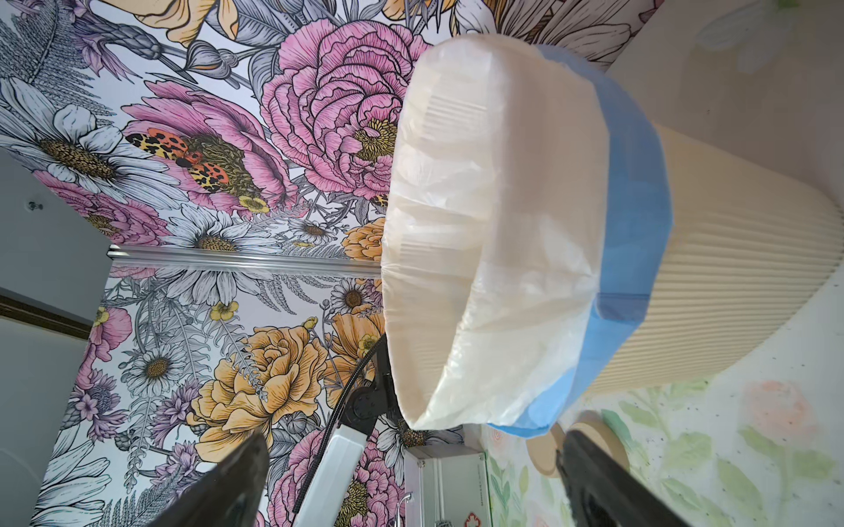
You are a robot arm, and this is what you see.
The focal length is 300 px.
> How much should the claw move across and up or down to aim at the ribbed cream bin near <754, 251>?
22.0 centimetres right, 1.5 centimetres up
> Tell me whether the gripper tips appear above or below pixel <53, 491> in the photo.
above
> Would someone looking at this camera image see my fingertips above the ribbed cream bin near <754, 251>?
no
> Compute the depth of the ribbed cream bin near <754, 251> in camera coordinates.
19.2 centimetres
